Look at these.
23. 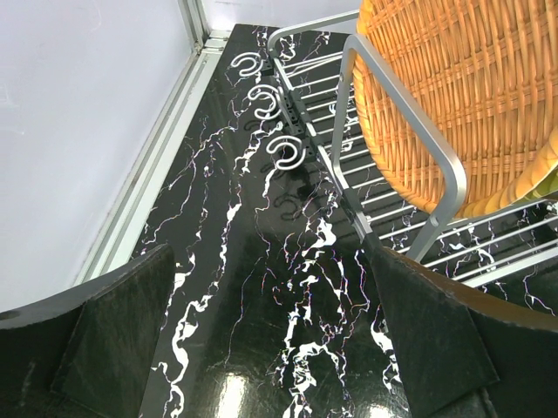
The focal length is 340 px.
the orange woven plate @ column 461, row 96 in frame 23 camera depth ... 18.8 centimetres
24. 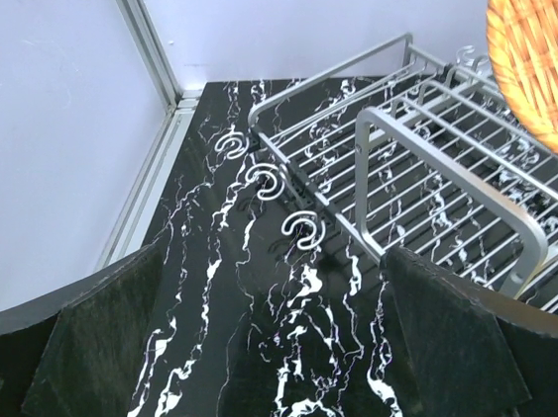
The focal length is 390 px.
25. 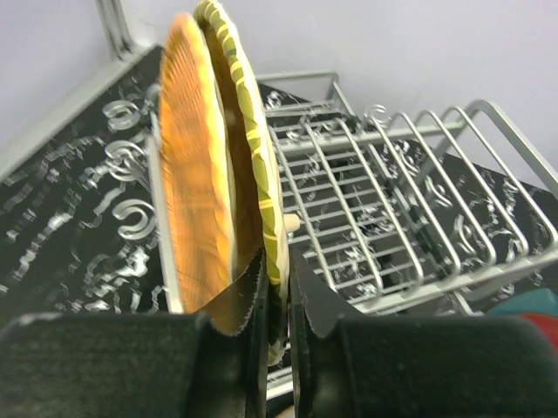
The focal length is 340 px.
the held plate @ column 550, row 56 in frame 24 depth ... 19.7 centimetres
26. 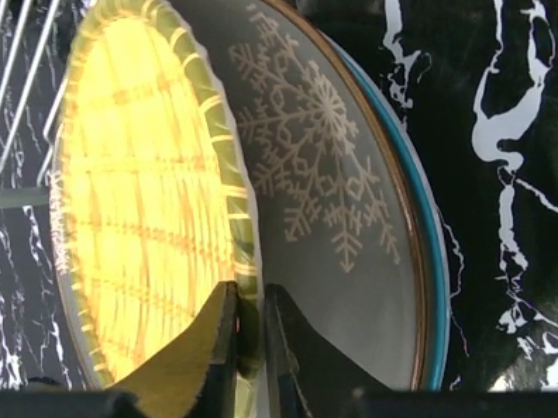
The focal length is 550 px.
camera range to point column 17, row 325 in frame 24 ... 7.3 centimetres
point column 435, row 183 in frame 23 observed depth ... 22.3 centimetres
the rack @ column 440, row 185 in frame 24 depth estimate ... 52.1 centimetres
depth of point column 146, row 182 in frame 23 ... 50.5 centimetres
